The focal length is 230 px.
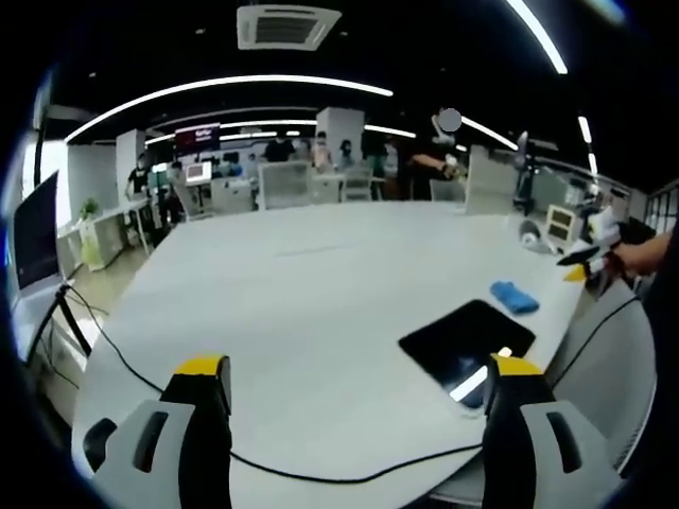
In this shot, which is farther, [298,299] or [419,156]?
[419,156]

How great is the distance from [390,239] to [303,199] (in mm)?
1392

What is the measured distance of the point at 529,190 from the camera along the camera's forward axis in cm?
158.7

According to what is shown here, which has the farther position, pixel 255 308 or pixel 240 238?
pixel 240 238

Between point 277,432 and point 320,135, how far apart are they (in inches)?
157.70

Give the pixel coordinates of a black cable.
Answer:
(148,382)

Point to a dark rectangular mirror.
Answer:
(467, 337)

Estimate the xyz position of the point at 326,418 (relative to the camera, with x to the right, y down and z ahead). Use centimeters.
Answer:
(-2.8, 17.3, 20.1)

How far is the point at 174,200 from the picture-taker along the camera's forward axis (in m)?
2.658

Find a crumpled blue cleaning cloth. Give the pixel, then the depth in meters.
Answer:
(515, 297), 0.382 meters

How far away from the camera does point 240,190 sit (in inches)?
99.66

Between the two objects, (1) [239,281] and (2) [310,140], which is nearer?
(1) [239,281]

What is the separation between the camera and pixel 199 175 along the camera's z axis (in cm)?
231.3

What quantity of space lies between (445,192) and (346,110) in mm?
2860

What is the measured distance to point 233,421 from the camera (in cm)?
17.8

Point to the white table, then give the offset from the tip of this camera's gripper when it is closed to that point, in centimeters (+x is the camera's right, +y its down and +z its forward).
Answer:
(318, 286), offset (-6.4, 0.5, 33.0)

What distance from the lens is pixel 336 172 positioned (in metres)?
3.270

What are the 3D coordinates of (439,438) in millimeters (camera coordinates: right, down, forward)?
(95, 192, 171)

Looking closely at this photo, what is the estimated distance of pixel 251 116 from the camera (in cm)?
310.8

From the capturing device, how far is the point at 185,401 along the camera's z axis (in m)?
0.055

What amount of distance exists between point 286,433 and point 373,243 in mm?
585
